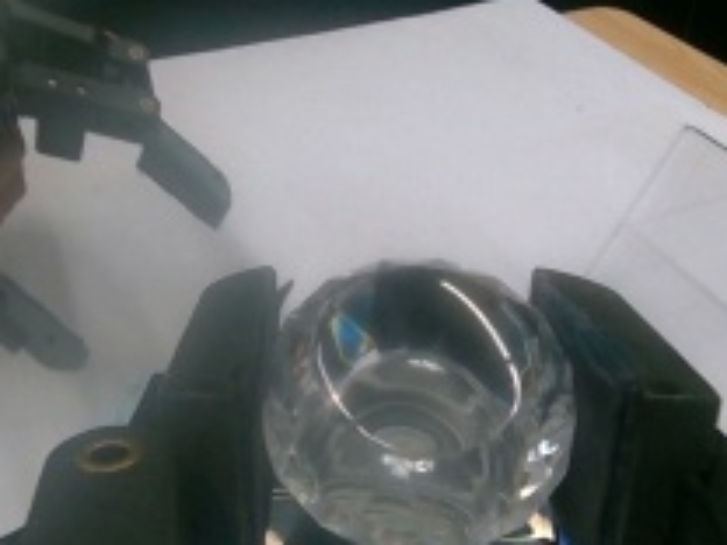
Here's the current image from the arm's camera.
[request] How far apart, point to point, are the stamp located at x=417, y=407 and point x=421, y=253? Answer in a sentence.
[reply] It's about 29.1 cm.
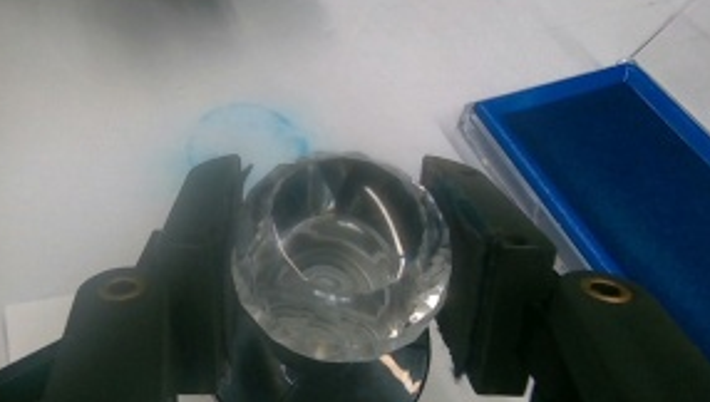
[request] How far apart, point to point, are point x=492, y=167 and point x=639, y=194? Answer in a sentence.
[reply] It's about 5.3 cm.
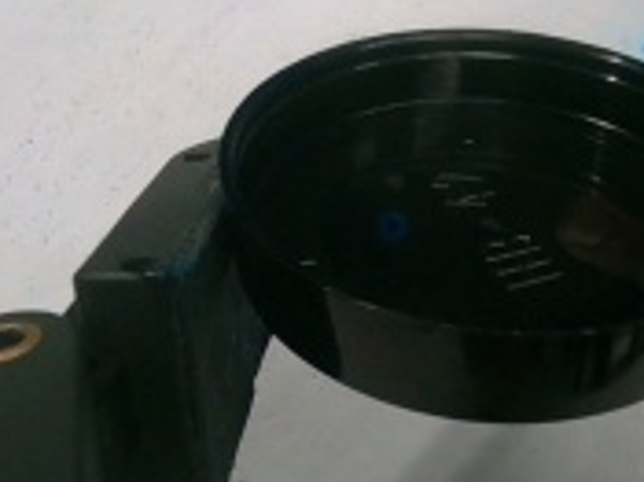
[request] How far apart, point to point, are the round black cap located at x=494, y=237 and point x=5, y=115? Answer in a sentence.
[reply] It's about 13.3 cm.
